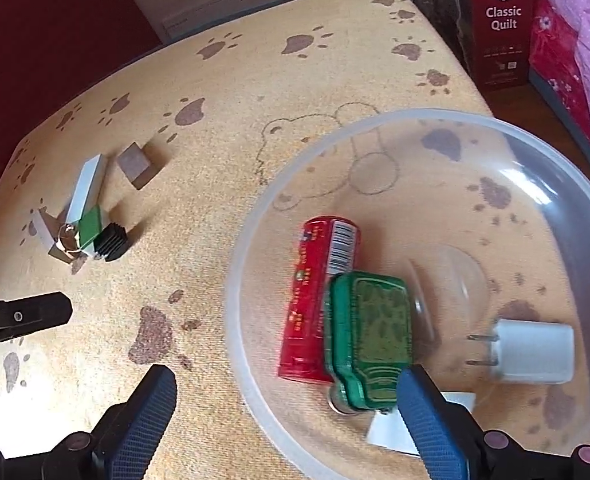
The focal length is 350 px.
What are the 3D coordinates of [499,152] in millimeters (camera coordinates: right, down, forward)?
(138, -62, 208)

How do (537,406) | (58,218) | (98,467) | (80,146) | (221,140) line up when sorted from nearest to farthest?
(98,467) → (537,406) → (221,140) → (58,218) → (80,146)

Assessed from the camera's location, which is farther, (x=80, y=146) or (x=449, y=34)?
(x=449, y=34)

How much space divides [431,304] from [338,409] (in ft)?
0.25

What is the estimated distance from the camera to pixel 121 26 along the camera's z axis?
113.8 cm

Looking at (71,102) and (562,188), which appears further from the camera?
(71,102)

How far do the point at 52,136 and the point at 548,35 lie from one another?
1.47 metres

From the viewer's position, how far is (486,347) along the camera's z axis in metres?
0.16

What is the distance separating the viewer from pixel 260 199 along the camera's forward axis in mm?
214

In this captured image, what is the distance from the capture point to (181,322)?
0.23 metres

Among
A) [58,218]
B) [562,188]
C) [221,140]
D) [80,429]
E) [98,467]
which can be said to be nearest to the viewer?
[98,467]

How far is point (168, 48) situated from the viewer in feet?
1.57

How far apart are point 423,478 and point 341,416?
56 millimetres

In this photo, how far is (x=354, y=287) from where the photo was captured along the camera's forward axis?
15.8 cm

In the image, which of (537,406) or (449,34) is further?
(449,34)

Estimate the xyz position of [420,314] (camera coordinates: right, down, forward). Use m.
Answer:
(0.069, 0.040, 0.183)

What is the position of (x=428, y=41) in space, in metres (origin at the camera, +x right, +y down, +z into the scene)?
(0.135, -0.205, 0.302)

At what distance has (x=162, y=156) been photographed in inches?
12.83

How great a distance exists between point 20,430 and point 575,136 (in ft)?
4.96

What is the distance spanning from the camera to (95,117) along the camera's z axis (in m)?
0.44

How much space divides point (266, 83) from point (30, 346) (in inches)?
14.07

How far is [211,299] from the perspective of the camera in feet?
0.75

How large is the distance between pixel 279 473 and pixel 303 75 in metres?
0.33
